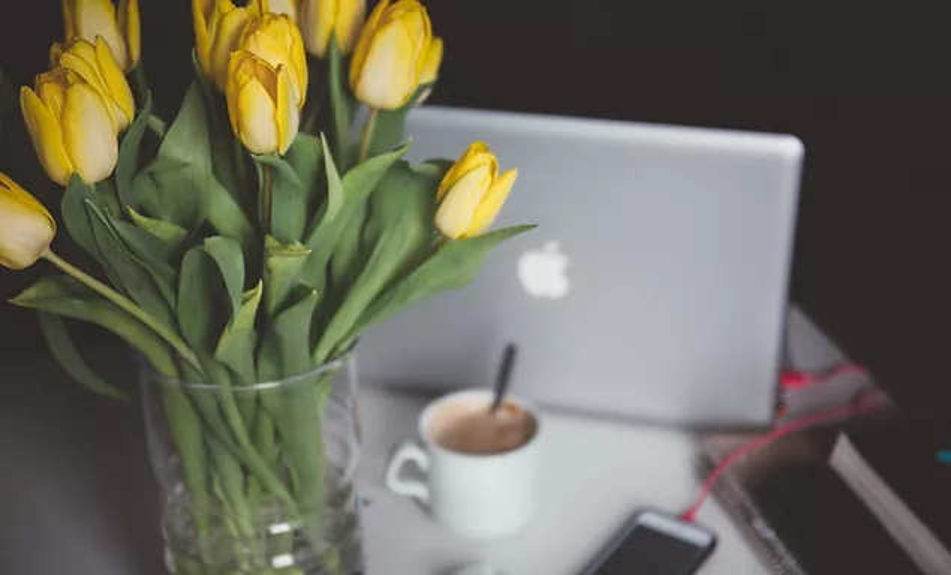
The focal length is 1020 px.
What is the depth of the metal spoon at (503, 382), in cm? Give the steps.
Edge pixels: (512, 342), (493, 414)
Actual size parallel to the image plane ≈ 6.8 cm
Size in pixels = √((512 − 493)² + (414 − 342)²) = 74 px
Distance from the camera = focal length × actual size ÷ size in pixels = 1020 × 6.8 ÷ 74 = 93.7 cm
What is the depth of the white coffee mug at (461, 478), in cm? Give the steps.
Edge pixels: (386, 469), (538, 469)
Actual size parallel to the image plane ≈ 12.7 cm
Size in pixels = 538 − 386 = 152 px
Distance from the camera = focal length × actual size ÷ size in pixels = 1020 × 12.7 ÷ 152 = 85.2 cm
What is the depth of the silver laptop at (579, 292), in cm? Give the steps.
Edge pixels: (358, 345), (777, 395)
Actual size parallel to the image plane ≈ 36.9 cm
Size in pixels = √((777 − 358)² + (395 − 345)²) = 422 px
Distance from the camera = focal length × actual size ÷ size in pixels = 1020 × 36.9 ÷ 422 = 89.2 cm
